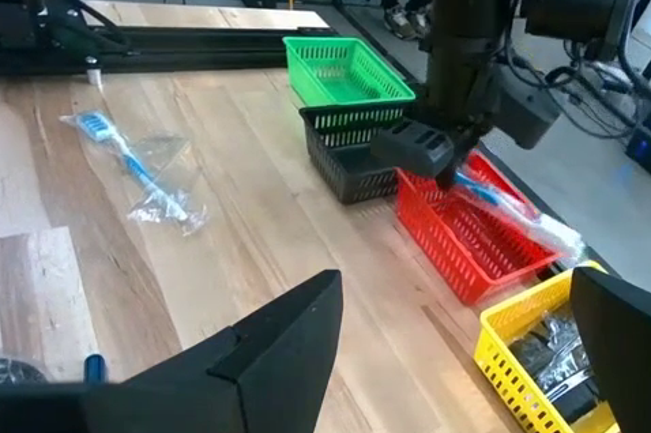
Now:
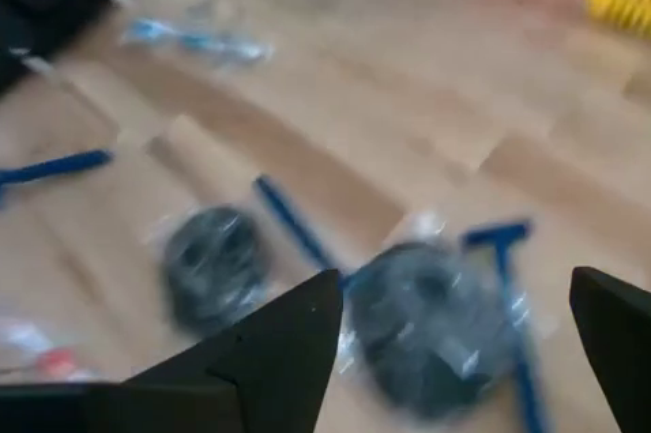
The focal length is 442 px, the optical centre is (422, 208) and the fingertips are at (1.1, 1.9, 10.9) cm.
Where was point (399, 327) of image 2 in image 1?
out of view
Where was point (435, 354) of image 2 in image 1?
out of view
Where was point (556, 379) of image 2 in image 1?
out of view
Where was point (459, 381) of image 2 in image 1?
out of view
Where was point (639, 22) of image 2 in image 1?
[502, 393]
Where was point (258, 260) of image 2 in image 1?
out of view
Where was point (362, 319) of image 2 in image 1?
out of view
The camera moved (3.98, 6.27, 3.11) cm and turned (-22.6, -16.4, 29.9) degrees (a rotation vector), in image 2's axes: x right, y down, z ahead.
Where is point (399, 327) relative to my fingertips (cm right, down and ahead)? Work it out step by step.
Match in image 1: out of view, so can't triangulate
Depth ≈ 23.4 cm
Right of the camera = (x − centre x) × depth / focal length = (399 − 422) × 23.4 / 442 = -1.2 cm
Down from the camera = (y − centre y) × depth / focal length = (327 − 208) × 23.4 / 442 = 6.3 cm
From the fingertips = (right, down, depth) − fingertips = (-1.2, 6.3, 23.4) − (1.1, 1.9, 10.9) = (-2.3, 4.4, 12.5) cm
Would the fingertips close on that exact spot? no
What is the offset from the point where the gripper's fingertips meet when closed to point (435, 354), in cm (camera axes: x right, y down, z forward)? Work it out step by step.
Match in image 1: out of view, so can't triangulate
Depth ≈ 21.9 cm
Right of the camera = (x − centre x) × depth / focal length = (435 − 422) × 21.9 / 442 = 0.6 cm
Down from the camera = (y − centre y) × depth / focal length = (354 − 208) × 21.9 / 442 = 7.2 cm
From the fingertips = (right, down, depth) − fingertips = (0.6, 7.2, 21.9) − (1.1, 1.9, 10.9) = (-0.5, 5.3, 11.0) cm
Would the fingertips close on that exact spot? no
